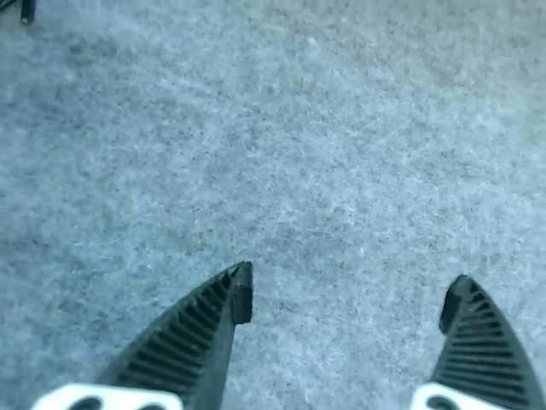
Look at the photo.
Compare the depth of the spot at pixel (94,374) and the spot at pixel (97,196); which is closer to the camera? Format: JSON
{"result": "spot at pixel (94,374)"}
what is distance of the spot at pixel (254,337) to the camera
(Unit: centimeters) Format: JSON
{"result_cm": 14.9}
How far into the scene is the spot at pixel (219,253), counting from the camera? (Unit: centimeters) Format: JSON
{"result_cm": 15.7}
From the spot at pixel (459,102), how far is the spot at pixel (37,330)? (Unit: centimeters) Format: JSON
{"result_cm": 21.9}
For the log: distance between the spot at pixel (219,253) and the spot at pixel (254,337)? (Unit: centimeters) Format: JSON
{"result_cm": 3.6}
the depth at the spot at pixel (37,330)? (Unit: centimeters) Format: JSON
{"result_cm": 13.7}
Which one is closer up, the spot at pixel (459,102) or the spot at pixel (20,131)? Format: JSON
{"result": "spot at pixel (20,131)"}
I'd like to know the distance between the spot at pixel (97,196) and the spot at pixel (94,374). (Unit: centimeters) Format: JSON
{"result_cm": 6.7}
